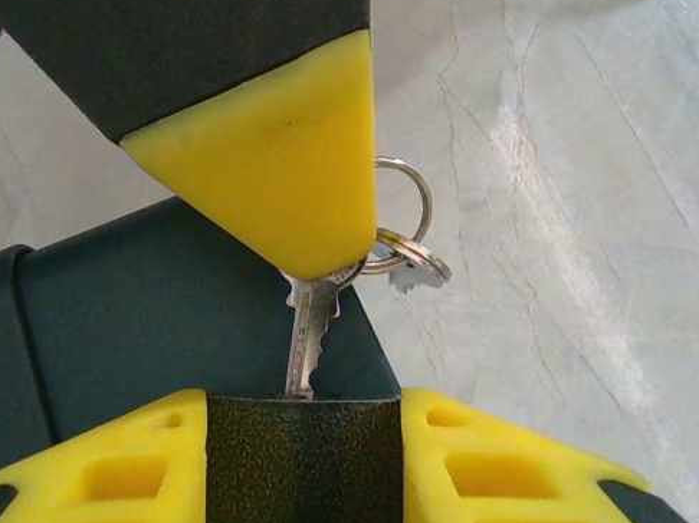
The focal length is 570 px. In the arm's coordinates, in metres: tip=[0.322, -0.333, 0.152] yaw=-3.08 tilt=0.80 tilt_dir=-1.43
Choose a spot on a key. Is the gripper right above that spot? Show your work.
Key: at (309, 339)
Where the gripper would land: (305, 423)
Error right in the image ≈ 0.001 m
Error up in the image ≈ 0.013 m
Image right, in the arm's axes = (cos(yaw), sin(yaw)) = (cos(-3.08), sin(-3.08)) = (-0.998, -0.062)
Image up, in the arm's axes = (-sin(yaw), cos(yaw)) = (0.062, -0.998)
Move = error right × image right + error up × image up = 0.001 × (-0.998, -0.062) + 0.013 × (0.062, -0.998) = (0.000, -0.013) m
Goal = tip + move = (0.322, -0.333) + (0.000, -0.013) = (0.322, -0.346) m
Length of the move = √(0.000² + (-0.013)²) = 0.013 m
Lined up (within 0.02 m)? 0.013 < 0.02, so yes
